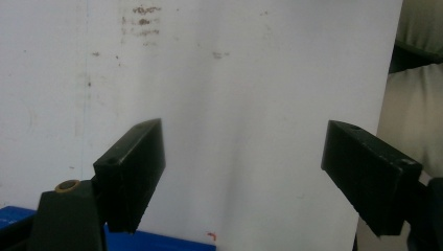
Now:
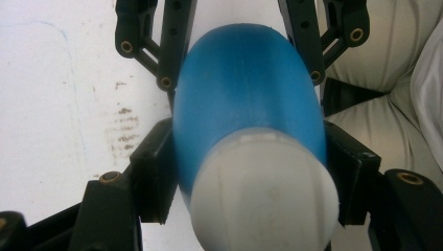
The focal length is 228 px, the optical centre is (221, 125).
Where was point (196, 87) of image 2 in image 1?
moved
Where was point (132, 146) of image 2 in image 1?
[148, 22]
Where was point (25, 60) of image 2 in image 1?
out of view
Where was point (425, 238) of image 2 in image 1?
on the gripper
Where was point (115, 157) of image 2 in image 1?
[124, 33]
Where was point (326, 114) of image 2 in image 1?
hidden
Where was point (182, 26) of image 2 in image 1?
moved
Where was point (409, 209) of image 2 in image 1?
on the gripper
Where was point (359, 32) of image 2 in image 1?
moved
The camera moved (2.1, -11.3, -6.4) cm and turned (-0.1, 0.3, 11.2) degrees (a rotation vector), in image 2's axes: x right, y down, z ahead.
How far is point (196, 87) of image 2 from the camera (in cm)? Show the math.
Match in image 1: it moved, so can't triangulate
Depth by eye ~ 8.8 cm
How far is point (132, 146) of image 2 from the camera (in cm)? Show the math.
Match in image 1: (148, 22)
Lens distortion: small
With the camera's turn undone = (148, 22) rotated by (0.1, -0.3, -11.2) degrees = (128, 38)
Parallax in y = 38 - 146 = -108 px
Pixels from centre = 38 - 125 = -87 px
Depth = (focal length * move down - pixels from centre * move ahead) / parallax = (228 * (-11.3) - (-87) * (-6.4)) / (-108) = (-2576.4 - 556.8) / (-108) = -3133.2 / (-108) = 29.0 cm
